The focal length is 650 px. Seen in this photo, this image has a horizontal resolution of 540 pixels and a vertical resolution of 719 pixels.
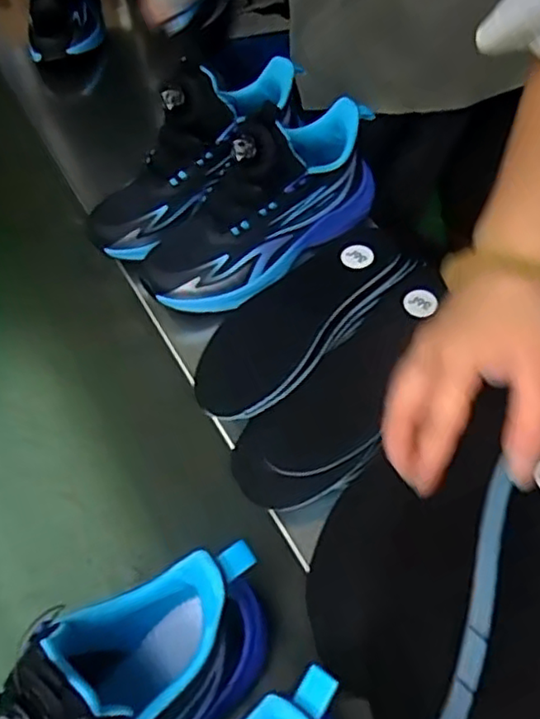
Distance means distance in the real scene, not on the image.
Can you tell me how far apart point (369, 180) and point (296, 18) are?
25.6cm

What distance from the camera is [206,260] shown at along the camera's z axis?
0.573 meters

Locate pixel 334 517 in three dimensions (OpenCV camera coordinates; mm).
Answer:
(43, 102, 449)

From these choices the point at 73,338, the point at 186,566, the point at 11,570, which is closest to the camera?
the point at 186,566

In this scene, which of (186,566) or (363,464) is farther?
(363,464)

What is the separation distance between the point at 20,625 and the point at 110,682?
10.0cm

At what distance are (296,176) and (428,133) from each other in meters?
0.336

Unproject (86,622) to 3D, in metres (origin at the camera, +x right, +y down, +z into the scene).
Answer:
(-0.105, 0.147, 0.401)

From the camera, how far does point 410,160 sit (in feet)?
2.722

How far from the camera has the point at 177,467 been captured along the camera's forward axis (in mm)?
549

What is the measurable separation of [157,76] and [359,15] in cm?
47.4

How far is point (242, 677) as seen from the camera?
0.440 meters

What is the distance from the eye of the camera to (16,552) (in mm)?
532

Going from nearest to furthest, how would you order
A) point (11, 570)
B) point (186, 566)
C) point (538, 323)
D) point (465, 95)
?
point (538, 323) → point (186, 566) → point (11, 570) → point (465, 95)

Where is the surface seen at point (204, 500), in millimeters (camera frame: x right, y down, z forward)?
(-51, 108, 532)

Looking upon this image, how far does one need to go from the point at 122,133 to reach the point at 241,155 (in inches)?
18.23

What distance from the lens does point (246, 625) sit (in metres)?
0.453

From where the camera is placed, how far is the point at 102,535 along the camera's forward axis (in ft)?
1.757

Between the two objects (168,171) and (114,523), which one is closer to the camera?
(114,523)

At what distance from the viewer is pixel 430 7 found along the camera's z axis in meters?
0.654

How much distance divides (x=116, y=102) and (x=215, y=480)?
0.603 meters

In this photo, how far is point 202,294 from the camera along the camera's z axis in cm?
57.6
